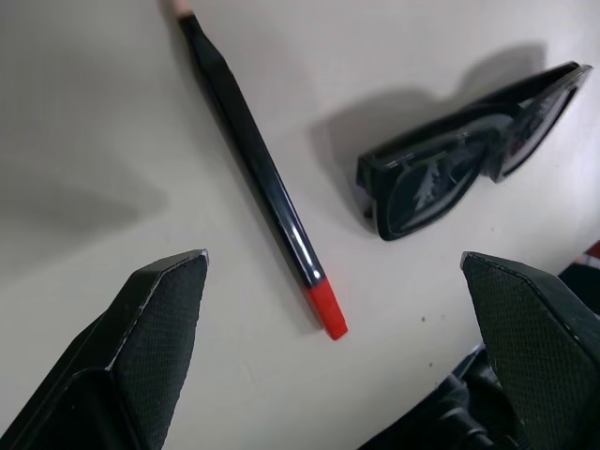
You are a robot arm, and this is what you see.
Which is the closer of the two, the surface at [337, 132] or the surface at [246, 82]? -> the surface at [246, 82]
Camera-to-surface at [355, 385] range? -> about 203 millimetres
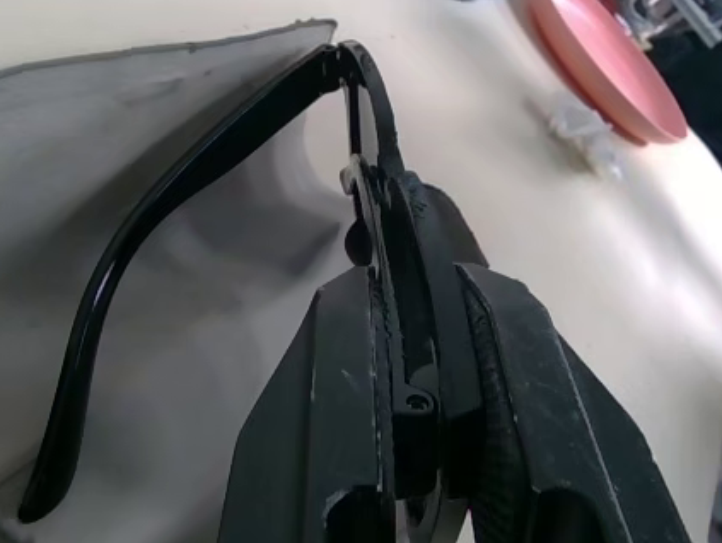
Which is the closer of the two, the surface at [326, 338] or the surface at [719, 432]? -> the surface at [326, 338]
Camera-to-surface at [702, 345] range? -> about 395 millimetres
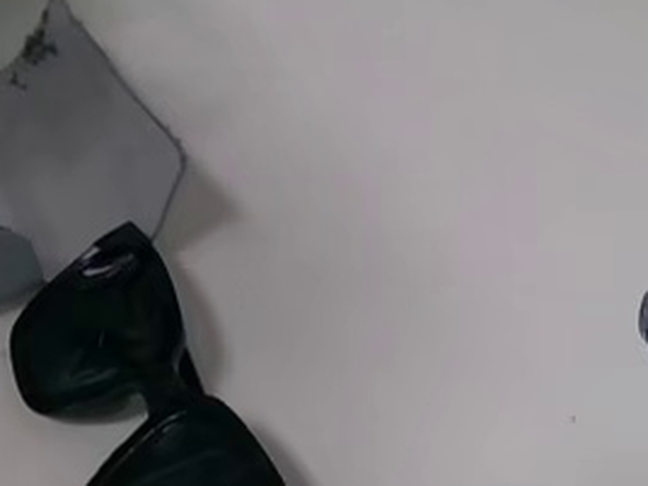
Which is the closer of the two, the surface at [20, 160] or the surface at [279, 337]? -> the surface at [279, 337]
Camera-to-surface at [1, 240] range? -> about 293 millimetres
